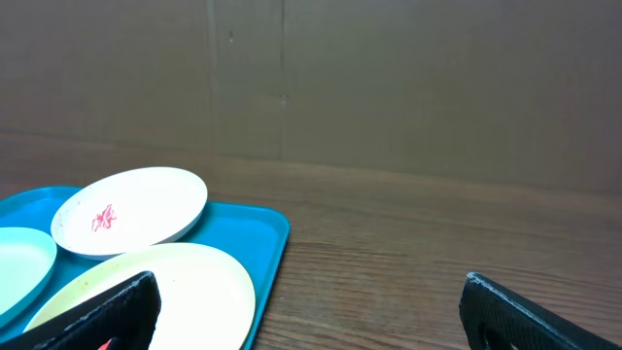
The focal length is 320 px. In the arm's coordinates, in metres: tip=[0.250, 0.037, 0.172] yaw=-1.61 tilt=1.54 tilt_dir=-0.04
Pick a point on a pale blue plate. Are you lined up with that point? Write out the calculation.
Pale blue plate: pixel (26, 244)
Going straight down, the gripper lands: below the picture
Gap right in the picture ≈ -0.332 m
Gap up in the picture ≈ 0.226 m
Picture right, in the arm's axes = (cos(yaw), sin(yaw)) = (cos(-1.61), sin(-1.61)) = (-0.039, -0.999)
Picture up, in the arm's axes = (-sin(yaw), cos(yaw)) = (0.999, -0.039)
Move = gap right · picture right + gap up · picture up = -0.332 · (-0.039, -0.999) + 0.226 · (0.999, -0.039) = (0.239, 0.323) m
New position = tip + move = (0.250, 0.037) + (0.239, 0.323) = (0.489, 0.360) m
Length of the move = √(0.239² + 0.323²) = 0.402 m
Lined up (within 0.02 m)? 0.402 ≥ 0.02, so no
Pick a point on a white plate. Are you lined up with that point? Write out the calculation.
White plate: pixel (132, 212)
Going straight down, the gripper lands: below the picture
Gap right in the picture ≈ -0.243 m
Gap up in the picture ≈ 0.303 m
Picture right, in the arm's axes = (cos(yaw), sin(yaw)) = (cos(-1.61), sin(-1.61)) = (-0.039, -0.999)
Picture up, in the arm's axes = (-sin(yaw), cos(yaw)) = (0.999, -0.039)
Move = gap right · picture right + gap up · picture up = -0.243 · (-0.039, -0.999) + 0.303 · (0.999, -0.039) = (0.312, 0.231) m
New position = tip + move = (0.250, 0.037) + (0.312, 0.231) = (0.562, 0.268) m
Length of the move = √(0.312² + 0.231²) = 0.388 m
Lined up (within 0.02 m)? 0.388 ≥ 0.02, so no
